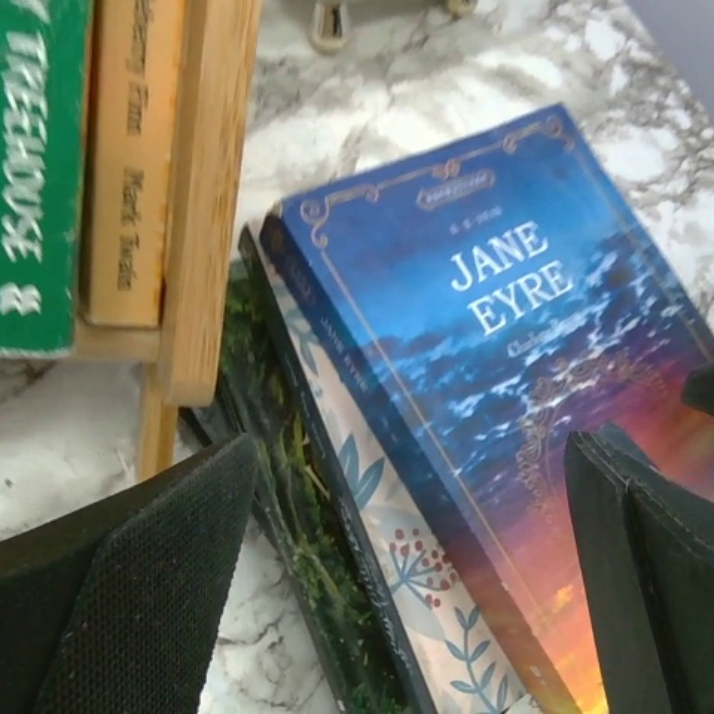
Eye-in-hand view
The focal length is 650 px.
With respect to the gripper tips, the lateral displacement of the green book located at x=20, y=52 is 7.7 centimeters to the left.
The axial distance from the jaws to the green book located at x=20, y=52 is 5.0 centimeters.
